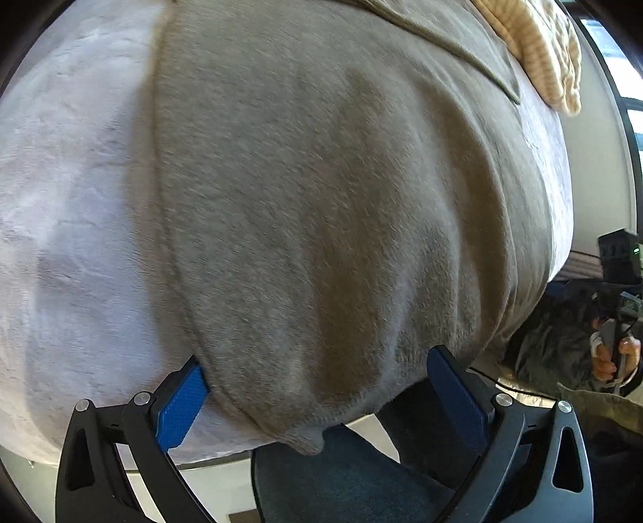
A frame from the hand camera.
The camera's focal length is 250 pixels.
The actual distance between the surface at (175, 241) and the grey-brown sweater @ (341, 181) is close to 8 cm.
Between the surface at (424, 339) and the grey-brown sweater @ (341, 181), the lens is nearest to the grey-brown sweater @ (341, 181).
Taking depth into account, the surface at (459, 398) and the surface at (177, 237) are 13 cm apart.
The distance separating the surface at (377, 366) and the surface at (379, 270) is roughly 5 cm.
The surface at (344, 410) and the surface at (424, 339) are 6 cm apart.
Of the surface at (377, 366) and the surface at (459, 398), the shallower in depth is the surface at (459, 398).
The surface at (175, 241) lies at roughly 9 cm from the camera.
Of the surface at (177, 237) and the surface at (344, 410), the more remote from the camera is the surface at (344, 410).
